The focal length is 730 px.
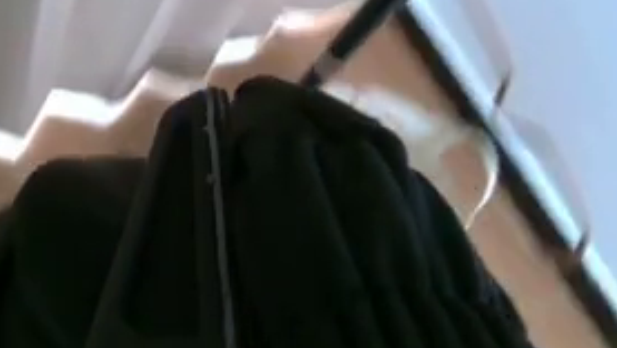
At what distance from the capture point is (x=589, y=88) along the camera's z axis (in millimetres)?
1600

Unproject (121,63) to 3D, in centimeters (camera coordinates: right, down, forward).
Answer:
(-35.0, -20.8, 133.2)

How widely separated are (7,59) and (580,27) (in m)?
1.118

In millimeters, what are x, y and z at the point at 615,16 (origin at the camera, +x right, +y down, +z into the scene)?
(579, -304, 1501)

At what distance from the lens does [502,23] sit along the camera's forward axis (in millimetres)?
1690

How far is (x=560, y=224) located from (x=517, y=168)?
15.3 cm

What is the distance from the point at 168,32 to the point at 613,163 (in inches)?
37.77

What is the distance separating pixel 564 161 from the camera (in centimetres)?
171.3

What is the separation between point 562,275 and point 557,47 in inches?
20.87

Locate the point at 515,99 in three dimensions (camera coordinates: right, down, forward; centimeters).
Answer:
(45.8, -17.2, 174.3)

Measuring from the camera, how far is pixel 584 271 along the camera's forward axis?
1763 mm

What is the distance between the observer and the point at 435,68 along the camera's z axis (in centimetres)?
187.6

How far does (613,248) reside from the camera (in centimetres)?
170.9

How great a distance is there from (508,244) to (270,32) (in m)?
0.733

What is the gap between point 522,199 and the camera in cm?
182.0

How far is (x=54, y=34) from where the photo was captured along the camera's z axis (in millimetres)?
1136

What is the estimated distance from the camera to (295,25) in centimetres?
169.2
